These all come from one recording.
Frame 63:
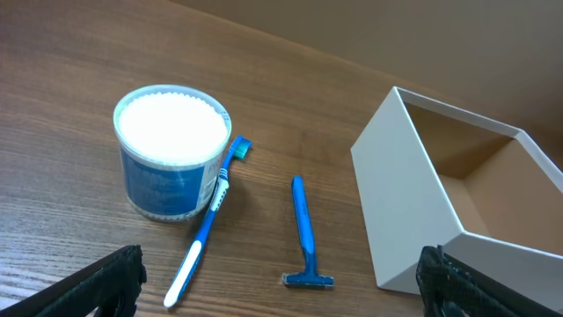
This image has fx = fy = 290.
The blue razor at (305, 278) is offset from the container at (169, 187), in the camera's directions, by 9.8 cm to the right, 7.7 cm down and 3.2 cm forward.
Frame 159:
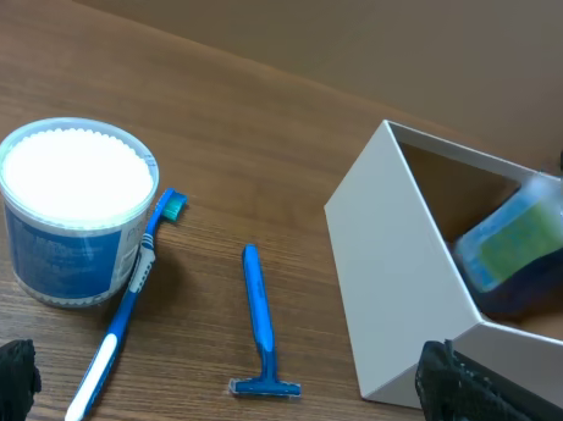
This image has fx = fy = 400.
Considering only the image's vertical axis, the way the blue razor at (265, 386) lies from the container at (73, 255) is down.
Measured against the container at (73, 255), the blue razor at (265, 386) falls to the right in the image.
